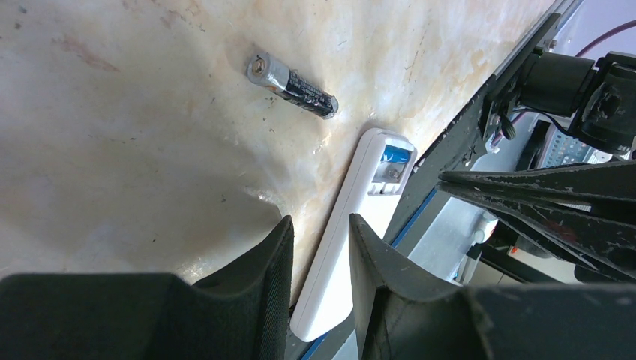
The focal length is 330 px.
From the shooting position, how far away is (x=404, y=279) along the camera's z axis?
0.253 ft

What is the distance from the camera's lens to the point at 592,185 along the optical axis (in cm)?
12.2

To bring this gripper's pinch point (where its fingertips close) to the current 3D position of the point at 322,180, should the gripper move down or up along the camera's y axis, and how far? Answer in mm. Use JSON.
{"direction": "up", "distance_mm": 19}

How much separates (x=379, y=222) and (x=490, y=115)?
0.696 feet

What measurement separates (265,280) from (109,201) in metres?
0.048

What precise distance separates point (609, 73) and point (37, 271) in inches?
17.02

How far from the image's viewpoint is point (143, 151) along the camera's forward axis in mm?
88

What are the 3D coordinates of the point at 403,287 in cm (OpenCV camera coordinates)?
(1.7, 2.3, 6.9)

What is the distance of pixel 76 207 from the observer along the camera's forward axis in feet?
0.264

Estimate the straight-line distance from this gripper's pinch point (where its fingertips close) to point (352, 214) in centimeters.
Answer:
1.9

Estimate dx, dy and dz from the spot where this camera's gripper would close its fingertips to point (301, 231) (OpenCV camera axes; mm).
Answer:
(-11, 7, 18)

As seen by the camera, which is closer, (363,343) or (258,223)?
(363,343)

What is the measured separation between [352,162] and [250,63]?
84 millimetres

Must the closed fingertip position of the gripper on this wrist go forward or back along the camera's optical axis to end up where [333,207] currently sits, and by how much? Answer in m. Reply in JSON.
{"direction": "forward", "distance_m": 0.035}

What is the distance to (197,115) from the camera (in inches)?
3.75

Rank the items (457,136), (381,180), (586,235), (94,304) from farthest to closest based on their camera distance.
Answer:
(457,136), (381,180), (586,235), (94,304)

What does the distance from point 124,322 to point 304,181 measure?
4.80 inches

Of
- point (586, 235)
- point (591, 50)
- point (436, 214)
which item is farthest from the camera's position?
point (591, 50)

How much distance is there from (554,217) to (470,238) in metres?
0.594

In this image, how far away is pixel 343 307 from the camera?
212mm

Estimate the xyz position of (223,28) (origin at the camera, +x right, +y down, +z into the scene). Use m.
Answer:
(-0.028, -0.042, 0.090)

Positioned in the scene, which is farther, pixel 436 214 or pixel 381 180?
pixel 436 214

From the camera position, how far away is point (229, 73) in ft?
0.319

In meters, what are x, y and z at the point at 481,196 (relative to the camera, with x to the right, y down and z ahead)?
(0.074, 0.008, 0.151)

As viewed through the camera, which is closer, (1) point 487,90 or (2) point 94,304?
(2) point 94,304

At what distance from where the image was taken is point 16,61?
0.202 feet

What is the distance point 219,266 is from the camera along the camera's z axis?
0.430 ft
